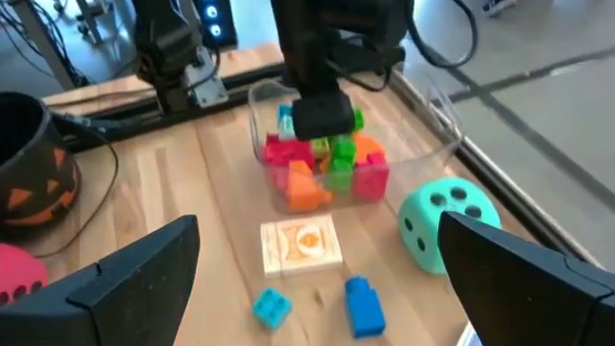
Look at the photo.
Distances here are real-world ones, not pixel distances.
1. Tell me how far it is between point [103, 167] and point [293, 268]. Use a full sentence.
The straight-line distance between point [103, 167] and point [293, 268] is 0.35 metres.
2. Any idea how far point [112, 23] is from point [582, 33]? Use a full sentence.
Taking depth into account, point [112, 23] and point [582, 33] are 3.28 metres apart.
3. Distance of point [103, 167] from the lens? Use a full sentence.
The estimated depth of point [103, 167] from the camera is 0.55 metres.
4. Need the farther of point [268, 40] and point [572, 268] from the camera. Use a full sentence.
Seen from the camera, of point [268, 40] and point [572, 268] the further one is point [268, 40].
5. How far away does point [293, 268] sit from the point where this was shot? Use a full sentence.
By my estimate, point [293, 268] is 0.41 metres from the camera.
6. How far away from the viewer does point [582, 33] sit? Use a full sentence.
The image puts point [582, 33] at a depth of 2.42 metres.
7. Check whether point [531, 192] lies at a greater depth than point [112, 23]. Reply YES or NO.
NO
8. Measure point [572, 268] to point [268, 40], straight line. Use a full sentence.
A string stretched from point [572, 268] to point [268, 40] would measure 2.47 metres.
